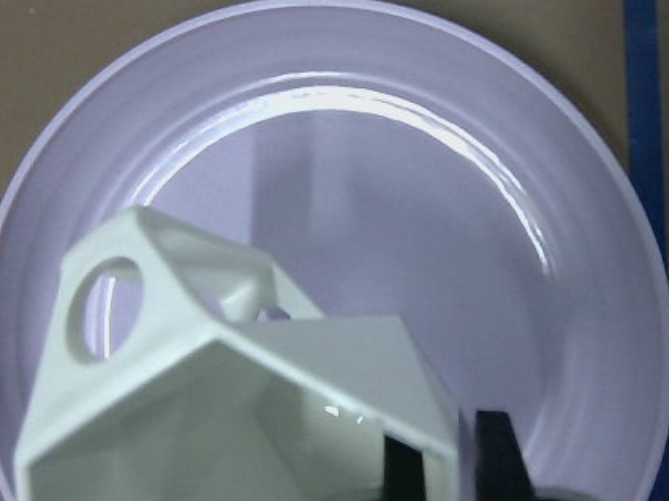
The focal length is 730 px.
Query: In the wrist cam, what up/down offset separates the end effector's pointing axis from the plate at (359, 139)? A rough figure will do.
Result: 6cm up
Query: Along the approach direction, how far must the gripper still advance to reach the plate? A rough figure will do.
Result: 7cm
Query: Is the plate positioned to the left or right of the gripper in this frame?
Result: Left
